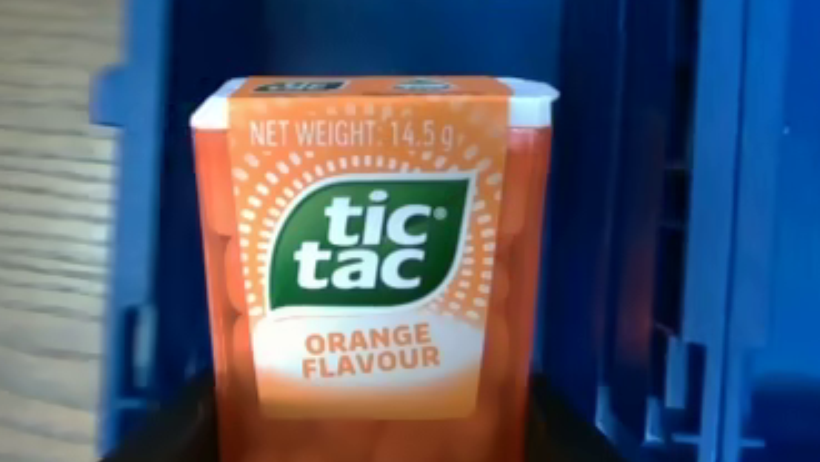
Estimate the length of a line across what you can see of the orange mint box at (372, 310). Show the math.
Real size ≈ 3.6 cm
Opposite edges: (209, 313), (532, 309)
Size in pixels = √((532 - 209)² + (313 - 309)²) = 323 px
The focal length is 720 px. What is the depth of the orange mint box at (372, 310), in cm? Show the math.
Distance = focal length × real size / size in pixels = 720 × 3.6 / 323 = 8.0 cm
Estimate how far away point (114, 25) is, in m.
0.20
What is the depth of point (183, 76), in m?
0.12
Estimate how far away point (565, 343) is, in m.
0.17
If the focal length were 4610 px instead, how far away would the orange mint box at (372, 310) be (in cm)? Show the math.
Distance = focal length × real size / size in pixels = 4610 × 3.6 / 323 = 51.4 cm
